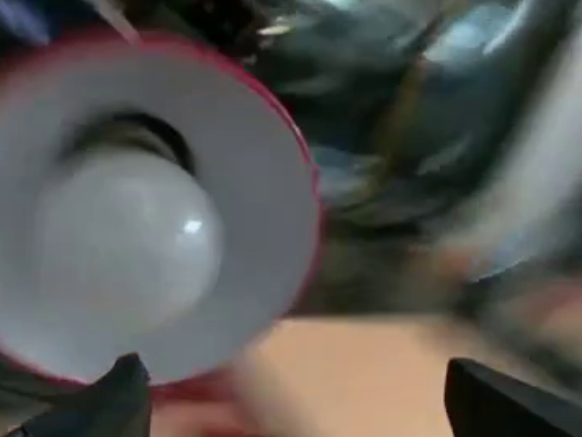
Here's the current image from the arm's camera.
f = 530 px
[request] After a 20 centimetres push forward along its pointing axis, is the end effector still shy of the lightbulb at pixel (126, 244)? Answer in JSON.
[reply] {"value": false}
